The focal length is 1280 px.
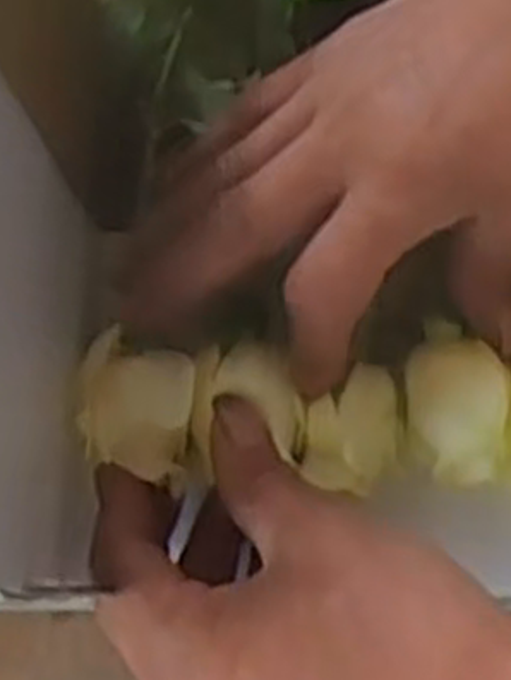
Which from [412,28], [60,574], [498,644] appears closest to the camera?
[498,644]

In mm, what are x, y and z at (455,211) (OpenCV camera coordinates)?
(55, -36, 352)

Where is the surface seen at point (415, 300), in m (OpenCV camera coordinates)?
(0.053, -0.013, 0.423)

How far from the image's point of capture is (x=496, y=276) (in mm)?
392

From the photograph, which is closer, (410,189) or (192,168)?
(410,189)

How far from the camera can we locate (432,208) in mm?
348

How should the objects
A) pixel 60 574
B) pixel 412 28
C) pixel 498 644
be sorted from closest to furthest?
pixel 498 644 < pixel 412 28 < pixel 60 574

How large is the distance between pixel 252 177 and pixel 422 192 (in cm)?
5.5

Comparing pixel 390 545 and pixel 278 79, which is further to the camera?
pixel 278 79

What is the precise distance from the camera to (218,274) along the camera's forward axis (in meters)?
0.381

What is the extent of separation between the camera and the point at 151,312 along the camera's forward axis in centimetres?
39.7

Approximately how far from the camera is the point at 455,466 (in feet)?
1.284

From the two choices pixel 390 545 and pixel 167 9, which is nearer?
pixel 390 545

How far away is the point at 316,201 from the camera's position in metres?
0.363

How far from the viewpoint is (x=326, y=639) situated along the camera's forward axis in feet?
1.068

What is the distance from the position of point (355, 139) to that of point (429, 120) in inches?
0.82

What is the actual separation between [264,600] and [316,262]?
0.300 ft

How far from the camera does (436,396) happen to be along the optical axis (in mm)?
394

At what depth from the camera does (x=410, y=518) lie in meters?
0.412

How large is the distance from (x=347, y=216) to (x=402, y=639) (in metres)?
0.111

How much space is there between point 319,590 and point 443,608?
0.105ft

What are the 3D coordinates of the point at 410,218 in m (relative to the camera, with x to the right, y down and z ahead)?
(0.042, -0.033, 0.347)

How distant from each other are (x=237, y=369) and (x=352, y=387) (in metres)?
0.036
